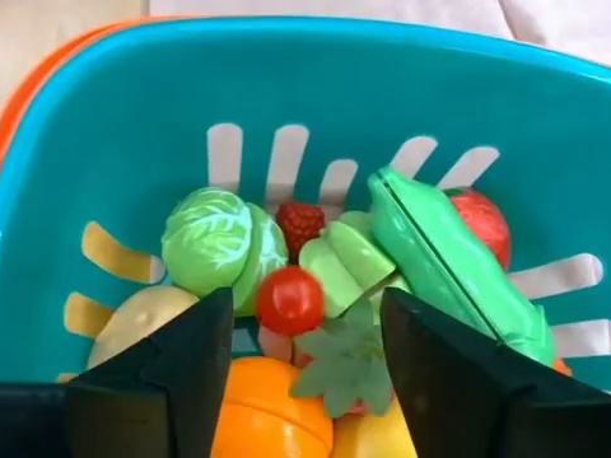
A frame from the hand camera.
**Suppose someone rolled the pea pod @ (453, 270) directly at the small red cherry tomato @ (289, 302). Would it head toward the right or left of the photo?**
left

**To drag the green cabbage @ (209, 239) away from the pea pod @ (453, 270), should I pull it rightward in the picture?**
no

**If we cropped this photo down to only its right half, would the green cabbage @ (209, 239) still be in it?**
no

